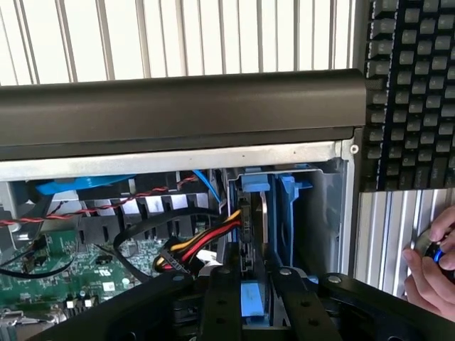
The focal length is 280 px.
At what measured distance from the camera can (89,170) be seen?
0.490 ft

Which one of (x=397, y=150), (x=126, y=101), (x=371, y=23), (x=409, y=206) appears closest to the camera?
(x=126, y=101)

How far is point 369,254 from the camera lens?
14.73 inches

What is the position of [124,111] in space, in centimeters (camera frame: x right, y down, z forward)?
(-5.2, -3.2, 14.2)

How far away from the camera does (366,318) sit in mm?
87

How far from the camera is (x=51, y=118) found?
14.1 centimetres

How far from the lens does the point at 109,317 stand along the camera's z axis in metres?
0.077

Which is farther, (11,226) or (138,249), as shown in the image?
(138,249)

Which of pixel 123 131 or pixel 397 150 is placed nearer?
pixel 123 131

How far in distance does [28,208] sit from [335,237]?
0.202 metres

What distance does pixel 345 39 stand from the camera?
306 mm

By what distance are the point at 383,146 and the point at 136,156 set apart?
0.875 ft

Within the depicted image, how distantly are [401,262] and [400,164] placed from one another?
0.521 ft

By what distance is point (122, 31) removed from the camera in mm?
294

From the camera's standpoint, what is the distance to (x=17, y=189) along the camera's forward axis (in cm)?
16.2

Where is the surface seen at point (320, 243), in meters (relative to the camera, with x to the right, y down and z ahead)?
(0.072, 0.053, 0.213)

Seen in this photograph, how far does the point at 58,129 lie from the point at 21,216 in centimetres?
6.5

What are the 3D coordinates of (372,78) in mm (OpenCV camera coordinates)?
(153, -100, 294)

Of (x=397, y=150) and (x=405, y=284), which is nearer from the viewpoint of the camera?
(x=397, y=150)

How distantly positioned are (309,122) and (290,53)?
0.637ft

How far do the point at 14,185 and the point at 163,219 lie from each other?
106mm

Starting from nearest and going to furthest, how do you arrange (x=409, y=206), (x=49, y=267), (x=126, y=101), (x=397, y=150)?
(x=126, y=101) < (x=397, y=150) < (x=49, y=267) < (x=409, y=206)

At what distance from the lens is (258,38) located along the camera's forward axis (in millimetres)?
304
